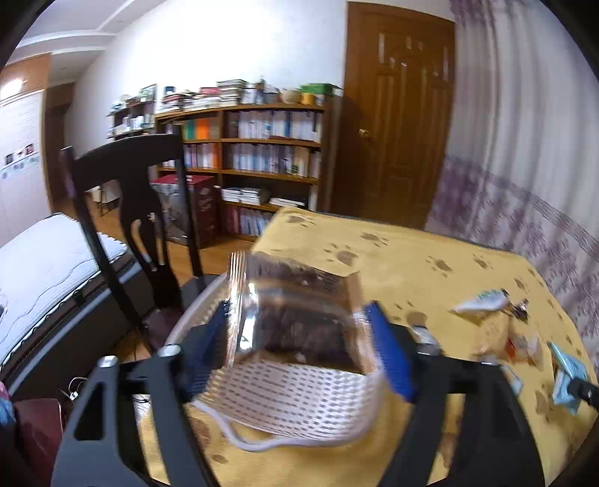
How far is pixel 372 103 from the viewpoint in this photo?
1367 mm

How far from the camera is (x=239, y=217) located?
189.7cm

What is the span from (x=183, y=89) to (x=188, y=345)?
2.481 metres

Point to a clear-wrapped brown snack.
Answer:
[299,318]

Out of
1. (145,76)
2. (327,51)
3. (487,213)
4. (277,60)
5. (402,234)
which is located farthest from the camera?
(145,76)

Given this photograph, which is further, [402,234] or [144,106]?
[144,106]

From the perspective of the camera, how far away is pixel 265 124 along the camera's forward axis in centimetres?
151.2

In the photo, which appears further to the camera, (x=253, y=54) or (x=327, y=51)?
(x=253, y=54)

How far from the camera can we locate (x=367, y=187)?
1.676 meters

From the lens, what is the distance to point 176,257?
1.657 metres

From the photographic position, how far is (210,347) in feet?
0.267

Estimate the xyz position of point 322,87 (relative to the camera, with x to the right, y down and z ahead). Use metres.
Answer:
(0.167, -1.033, 1.245)

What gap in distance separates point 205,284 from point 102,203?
2895 millimetres

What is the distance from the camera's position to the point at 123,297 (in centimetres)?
47.2

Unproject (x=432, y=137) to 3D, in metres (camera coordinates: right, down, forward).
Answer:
(0.989, -0.791, 1.338)

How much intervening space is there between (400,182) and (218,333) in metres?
1.769

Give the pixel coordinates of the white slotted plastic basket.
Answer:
[295,397]

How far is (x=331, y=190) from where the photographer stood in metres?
1.774

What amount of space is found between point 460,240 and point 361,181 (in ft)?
4.048
